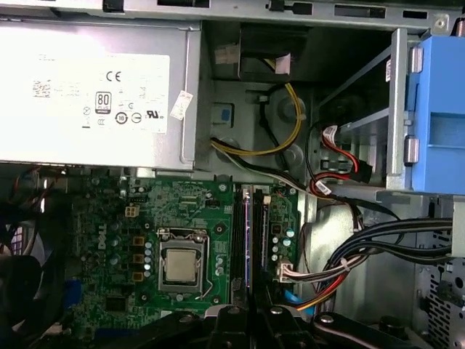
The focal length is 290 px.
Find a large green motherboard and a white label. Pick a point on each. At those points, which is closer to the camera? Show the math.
Large green motherboard: pixel (152, 240), depth ≈ 29.7 cm
White label: pixel (178, 112), depth ≈ 15.6 cm
Depths: 15.6 < 29.7
Closer: white label
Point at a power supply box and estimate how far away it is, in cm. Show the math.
Position in the image: (99, 92)
Edges: (96, 164), (100, 19)
Span in pixels = √((100 − 96)² + (164 − 19)²) = 145 px
Actual span ≈ 7.8 cm
Distance from the camera = focal length × actual span / span in pixels = 290 × 7.8 / 145 = 15.6 cm
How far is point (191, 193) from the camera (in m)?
0.299
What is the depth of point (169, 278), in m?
0.293
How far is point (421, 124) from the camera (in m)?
0.149
